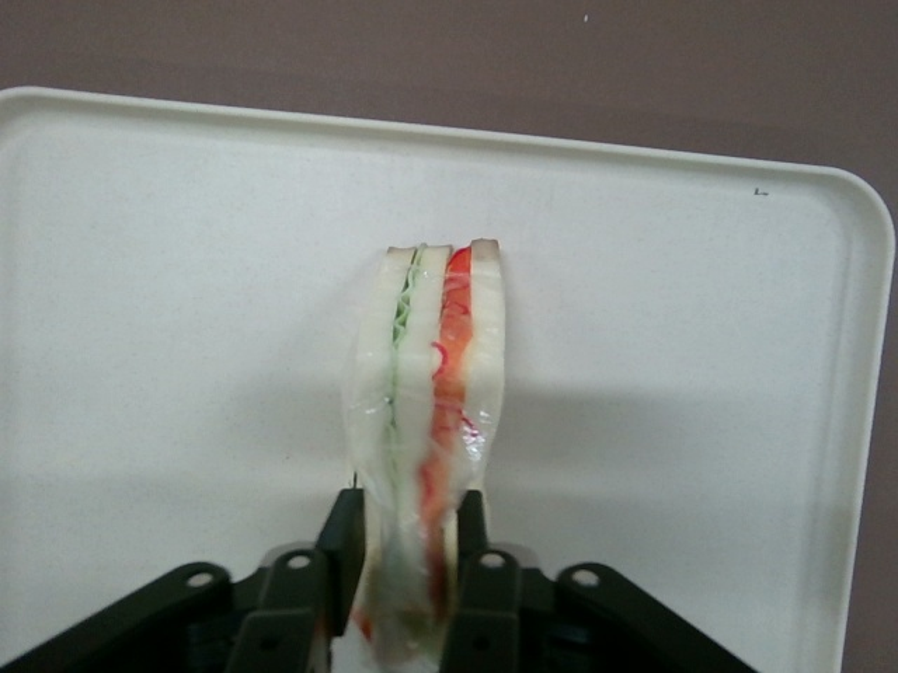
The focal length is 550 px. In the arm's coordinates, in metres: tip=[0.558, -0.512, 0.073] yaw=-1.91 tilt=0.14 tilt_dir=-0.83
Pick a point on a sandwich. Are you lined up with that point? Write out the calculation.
Sandwich: at (428, 379)
Where the gripper would land: (412, 517)
Error right in the image ≈ 0.005 m
Error up in the image ≈ 0.043 m
Image right, in the arm's axes = (cos(yaw), sin(yaw)) = (cos(-1.91), sin(-1.91)) = (-0.333, -0.943)
Image up, in the arm's axes = (-sin(yaw), cos(yaw)) = (0.943, -0.333)
Move = error right × image right + error up × image up = 0.005 × (-0.333, -0.943) + 0.043 × (0.943, -0.333) = (0.039, -0.019) m
Target = tip + move = (0.558, -0.512) + (0.039, -0.019) = (0.597, -0.531) m
Distance to move = √(0.039² + (-0.019)²) = 0.043 m
Lined up (within 0.02 m)? 0.043 ≥ 0.02, so no
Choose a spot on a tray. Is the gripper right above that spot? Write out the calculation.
Tray: at (169, 310)
Where the gripper would land: (412, 517)
Error right in the image ≈ -0.097 m
Error up in the image ≈ 0.063 m
Image right, in the arm's axes = (cos(yaw), sin(yaw)) = (cos(-1.91), sin(-1.91)) = (-0.333, -0.943)
Image up, in the arm's axes = (-sin(yaw), cos(yaw)) = (0.943, -0.333)
Move = error right × image right + error up × image up = -0.097 × (-0.333, -0.943) + 0.063 × (0.943, -0.333) = (0.092, 0.070) m
Target = tip + move = (0.558, -0.512) + (0.092, 0.070) = (0.650, -0.442) m
Distance to move = √(0.092² + 0.070²) = 0.116 m
Lined up (within 0.02 m)? 0.116 ≥ 0.02, so no
